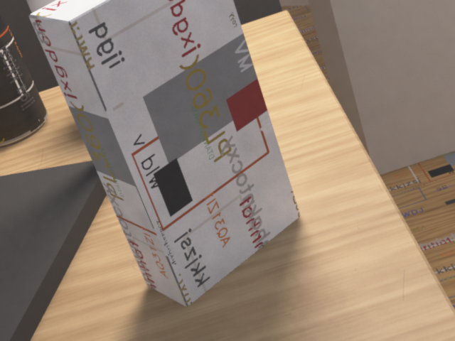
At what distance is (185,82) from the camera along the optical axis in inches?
18.35

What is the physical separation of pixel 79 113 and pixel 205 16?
84 millimetres

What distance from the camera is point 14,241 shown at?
593mm

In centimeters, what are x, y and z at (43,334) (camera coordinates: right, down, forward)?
(-10.8, 9.7, 52.1)

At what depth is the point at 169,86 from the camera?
1.509 ft

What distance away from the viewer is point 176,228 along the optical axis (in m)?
0.484

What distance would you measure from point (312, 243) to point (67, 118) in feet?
1.114

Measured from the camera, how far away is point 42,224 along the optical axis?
0.600m

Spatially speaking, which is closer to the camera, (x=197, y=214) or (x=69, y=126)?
(x=197, y=214)

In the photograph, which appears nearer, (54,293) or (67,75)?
(67,75)

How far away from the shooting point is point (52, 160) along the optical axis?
721mm

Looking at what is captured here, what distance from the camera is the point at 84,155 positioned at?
70.9 centimetres

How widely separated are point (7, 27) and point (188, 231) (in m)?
0.345

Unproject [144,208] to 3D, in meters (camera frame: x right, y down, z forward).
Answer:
(-0.044, 0.020, 0.468)

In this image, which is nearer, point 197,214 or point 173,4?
point 173,4

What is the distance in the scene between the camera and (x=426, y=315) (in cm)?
43.9

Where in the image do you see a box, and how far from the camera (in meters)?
[173,132], 0.468 meters

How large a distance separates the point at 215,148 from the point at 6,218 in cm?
20.6
